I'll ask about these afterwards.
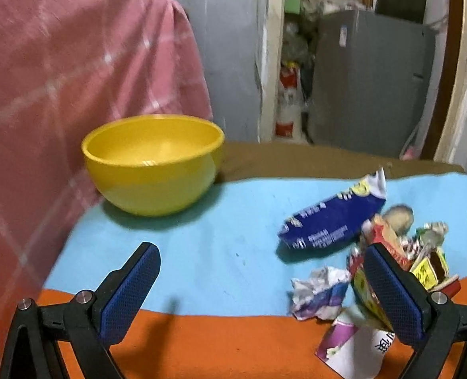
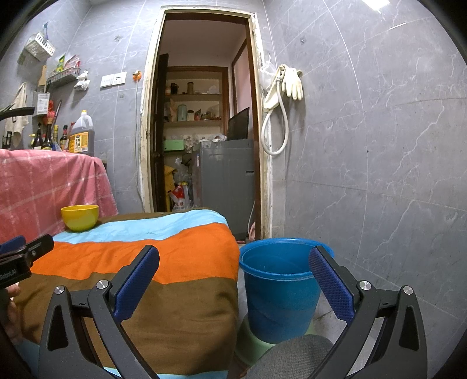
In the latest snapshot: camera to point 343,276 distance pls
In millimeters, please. 70
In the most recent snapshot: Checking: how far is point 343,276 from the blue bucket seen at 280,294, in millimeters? 335
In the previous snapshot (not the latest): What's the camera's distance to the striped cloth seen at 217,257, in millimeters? 185
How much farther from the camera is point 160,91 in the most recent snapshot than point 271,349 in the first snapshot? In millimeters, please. 1475
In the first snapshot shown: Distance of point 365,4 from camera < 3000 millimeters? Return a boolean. true
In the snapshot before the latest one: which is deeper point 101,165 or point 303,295 point 101,165
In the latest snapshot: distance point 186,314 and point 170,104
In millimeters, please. 2333
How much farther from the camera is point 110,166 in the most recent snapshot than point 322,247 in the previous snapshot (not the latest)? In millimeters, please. 633
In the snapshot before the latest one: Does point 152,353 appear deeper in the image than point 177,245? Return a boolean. false
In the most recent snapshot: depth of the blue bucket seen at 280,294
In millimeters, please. 346
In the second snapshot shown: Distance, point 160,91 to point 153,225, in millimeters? 1744
